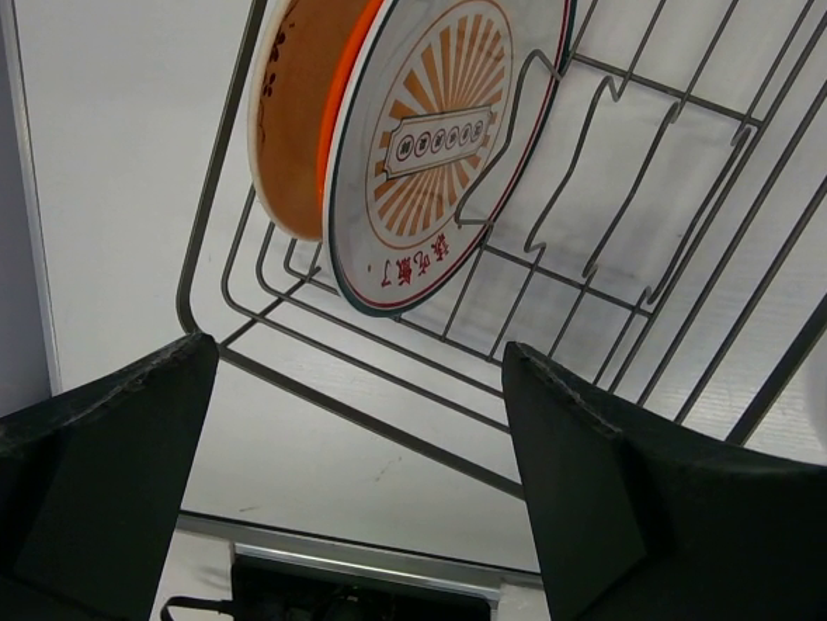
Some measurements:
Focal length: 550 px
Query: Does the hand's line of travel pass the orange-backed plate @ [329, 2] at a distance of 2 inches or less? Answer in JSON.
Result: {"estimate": true}
